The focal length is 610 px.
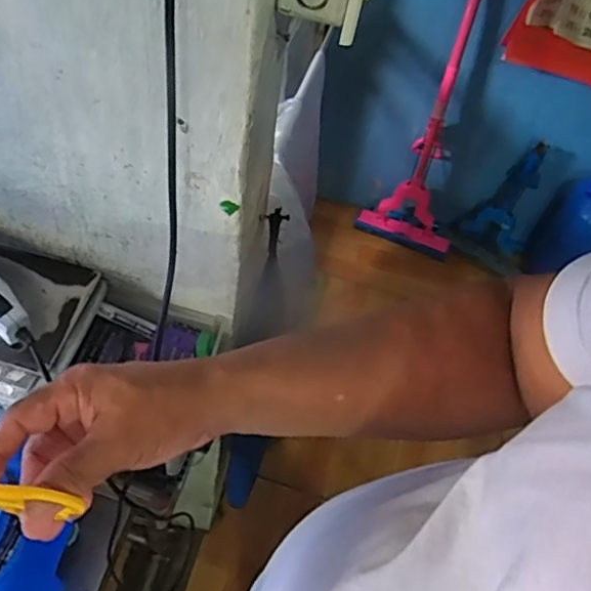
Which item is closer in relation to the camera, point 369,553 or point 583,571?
point 583,571

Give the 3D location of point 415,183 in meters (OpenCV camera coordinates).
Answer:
(0.357, -0.339, 1.831)

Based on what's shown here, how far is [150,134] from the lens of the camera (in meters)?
0.450

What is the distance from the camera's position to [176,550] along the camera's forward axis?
140.0 cm

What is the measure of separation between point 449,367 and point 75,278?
1.295 feet

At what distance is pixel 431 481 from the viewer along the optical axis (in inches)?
15.41

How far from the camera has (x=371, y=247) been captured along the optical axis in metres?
1.948

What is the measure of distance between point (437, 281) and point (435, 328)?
1561mm

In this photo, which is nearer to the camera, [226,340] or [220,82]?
[220,82]

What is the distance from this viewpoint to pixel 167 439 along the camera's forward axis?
0.341m

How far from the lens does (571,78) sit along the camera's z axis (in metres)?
1.542

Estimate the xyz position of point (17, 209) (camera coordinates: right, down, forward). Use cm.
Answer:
(-26.9, -8.3, 56.6)

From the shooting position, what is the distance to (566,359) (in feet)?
1.105

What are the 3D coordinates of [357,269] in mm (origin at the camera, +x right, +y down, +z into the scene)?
(188, -83, 1880)

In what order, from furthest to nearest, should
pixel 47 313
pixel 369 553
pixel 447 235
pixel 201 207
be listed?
pixel 447 235 > pixel 47 313 > pixel 201 207 > pixel 369 553

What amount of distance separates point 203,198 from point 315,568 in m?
0.285

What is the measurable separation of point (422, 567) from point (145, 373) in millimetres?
175

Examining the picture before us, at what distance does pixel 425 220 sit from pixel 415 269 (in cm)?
16.1

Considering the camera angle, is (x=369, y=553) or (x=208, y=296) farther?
(x=208, y=296)

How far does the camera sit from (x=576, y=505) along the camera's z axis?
0.809ft

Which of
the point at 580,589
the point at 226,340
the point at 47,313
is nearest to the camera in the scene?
the point at 580,589

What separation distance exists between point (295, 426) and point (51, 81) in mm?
304

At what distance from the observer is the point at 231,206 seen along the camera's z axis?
1.634ft
